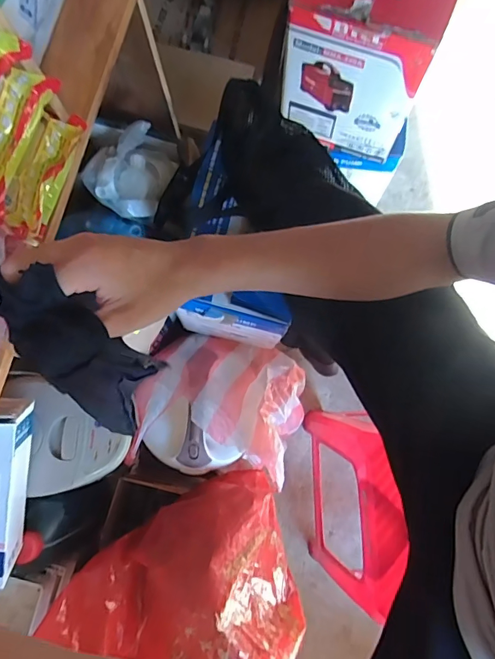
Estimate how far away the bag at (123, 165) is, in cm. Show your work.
Edges: (174, 144), (116, 214)
Physical size ~ 15.4 cm
Size in pixels = sqrt((174 - 116)**2 + (214 - 144)**2) = 91 px
Focal length ~ 430 px
Depth = focal length * physical size / size in pixels = 430 * 15.4 / 91 = 72.8 cm
